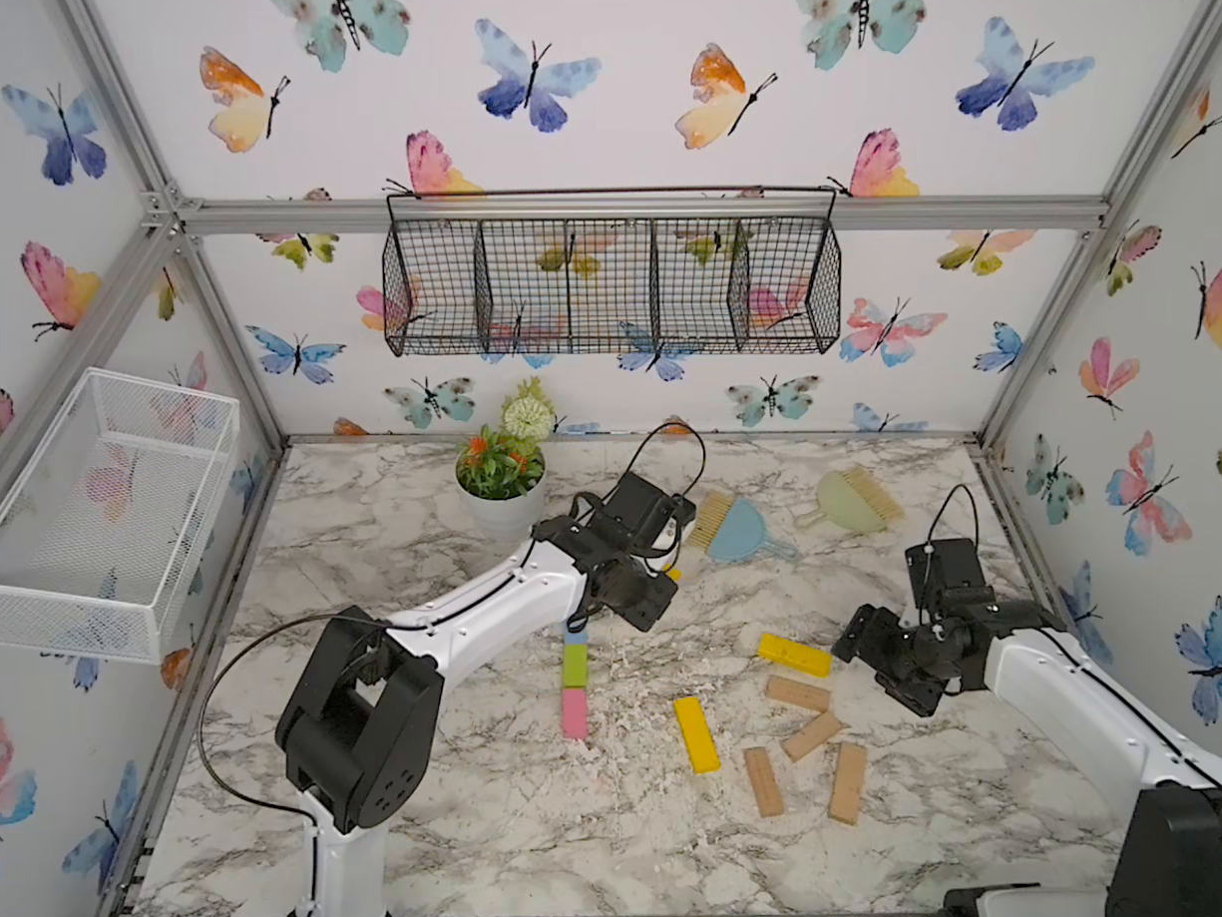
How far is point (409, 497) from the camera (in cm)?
115.7
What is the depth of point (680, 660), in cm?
98.2
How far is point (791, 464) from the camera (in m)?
1.203
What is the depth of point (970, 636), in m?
0.632
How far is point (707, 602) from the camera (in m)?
1.042
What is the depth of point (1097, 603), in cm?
102.5
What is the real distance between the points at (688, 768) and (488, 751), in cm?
24.0
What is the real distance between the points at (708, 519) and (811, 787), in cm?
40.5
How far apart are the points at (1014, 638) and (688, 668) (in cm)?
44.1
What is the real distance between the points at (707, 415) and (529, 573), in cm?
71.7
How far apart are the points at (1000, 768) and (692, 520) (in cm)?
47.6
